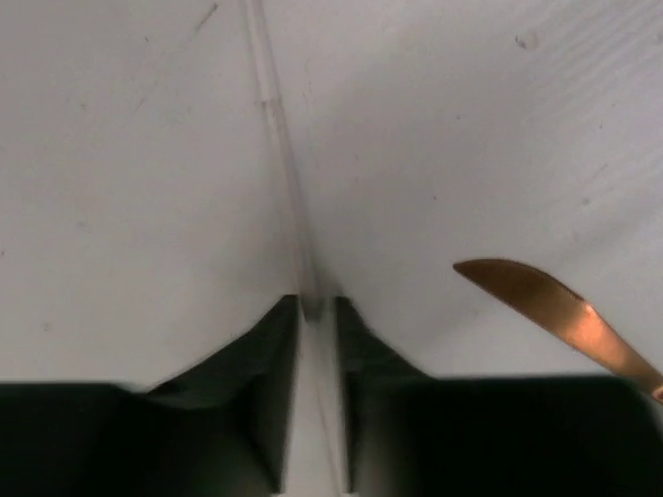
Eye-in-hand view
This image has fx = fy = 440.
Give me the direct distance from the surface at [527, 153] to the surface at [661, 99].
A) 3.0 cm B) 1.7 cm C) 5.6 cm D) 10.3 cm
Answer:
A
Which lies at the greater depth: the surface at [527, 153] or the surface at [199, 256]?
A) the surface at [199, 256] B) the surface at [527, 153]
Answer:
A
Measure the straight-line distance from the surface at [507, 112] to the surface at [290, 24].
A) 24.3 cm B) 9.6 cm C) 6.0 cm D) 15.3 cm
Answer:
C
From where this photo was taken, how far away is the surface at [638, 308]?
A) 4.5 cm B) 7.5 cm C) 12.6 cm
Answer:
C
What's the depth to the surface at [487, 204]?
A) 24.8 cm B) 12.3 cm
Answer:
B
Please give distance of the surface at [199, 256] from the surface at [487, 204].
A) 18.7 cm B) 4.9 cm C) 9.6 cm
Answer:
C
Depth to the surface at [507, 112], please.
A) 5.6 cm B) 11.1 cm C) 22.0 cm
Answer:
B
What depth does the camera see the surface at [661, 99] at?
A) 16.0 cm B) 10.3 cm
Answer:
B
